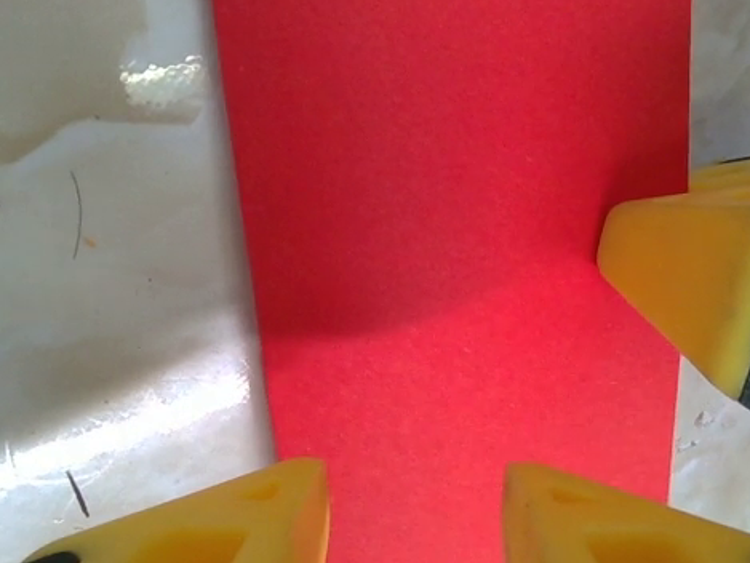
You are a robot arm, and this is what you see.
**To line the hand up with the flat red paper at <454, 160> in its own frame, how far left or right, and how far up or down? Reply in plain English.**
In the tool frame, pointing the fingers straight at the flat red paper at <454, 160> calls for a shift of 0.7 cm right and 3.5 cm up.

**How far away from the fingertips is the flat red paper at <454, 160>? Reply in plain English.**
The fingertips are 6.4 cm from the flat red paper at <454, 160>.

